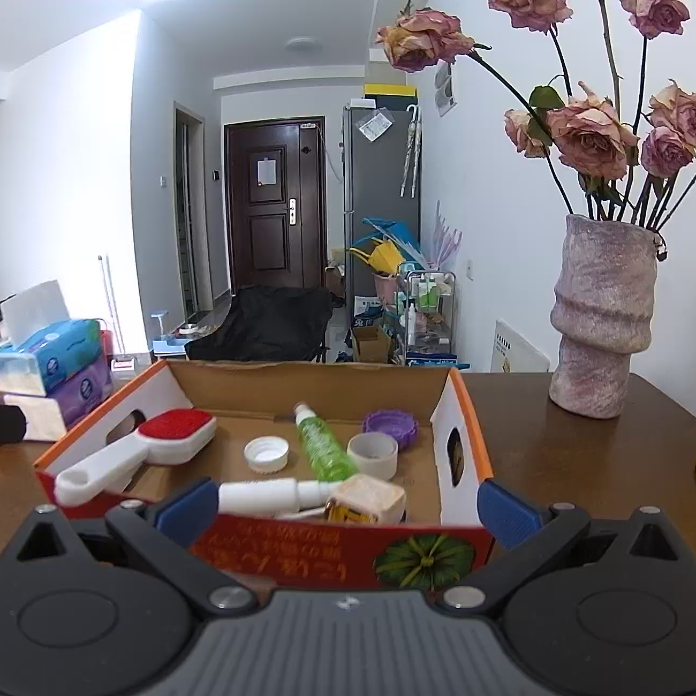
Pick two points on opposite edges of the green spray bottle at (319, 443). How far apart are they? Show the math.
True span ≈ 3.1 cm
Edges: (305, 454), (333, 434)
Apparent span = √((333 - 305)² + (454 - 434)²) = 34 px
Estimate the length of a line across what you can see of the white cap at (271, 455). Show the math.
True span ≈ 4.2 cm
Edges: (243, 455), (288, 455)
Apparent span = 288 - 243 = 45 px
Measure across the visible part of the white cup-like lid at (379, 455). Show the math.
True span ≈ 4.7 cm
Edges: (347, 447), (397, 460)
Apparent span = √((397 - 347)² + (460 - 447)²) = 52 px
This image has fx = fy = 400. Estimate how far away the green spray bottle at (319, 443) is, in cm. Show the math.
Distance from the camera = focal length · true span / apparent span = 400 · 3.1 / 34 = 36.5 cm
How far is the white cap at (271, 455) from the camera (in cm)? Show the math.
Distance from the camera = focal length · true span / apparent span = 400 · 4.2 / 45 = 37.3 cm
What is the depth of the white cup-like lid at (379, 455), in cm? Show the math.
Distance from the camera = focal length · true span / apparent span = 400 · 4.7 / 52 = 36.2 cm
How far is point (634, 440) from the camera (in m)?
0.38
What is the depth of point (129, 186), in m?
2.12
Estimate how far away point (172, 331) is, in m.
3.06
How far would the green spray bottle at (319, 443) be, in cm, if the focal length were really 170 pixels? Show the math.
Distance from the camera = focal length · true span / apparent span = 170 · 3.1 / 34 = 15.5 cm
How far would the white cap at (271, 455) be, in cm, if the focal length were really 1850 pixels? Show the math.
Distance from the camera = focal length · true span / apparent span = 1850 · 4.2 / 45 = 172.7 cm
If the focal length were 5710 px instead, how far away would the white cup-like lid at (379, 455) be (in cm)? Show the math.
Distance from the camera = focal length · true span / apparent span = 5710 · 4.7 / 52 = 516.1 cm
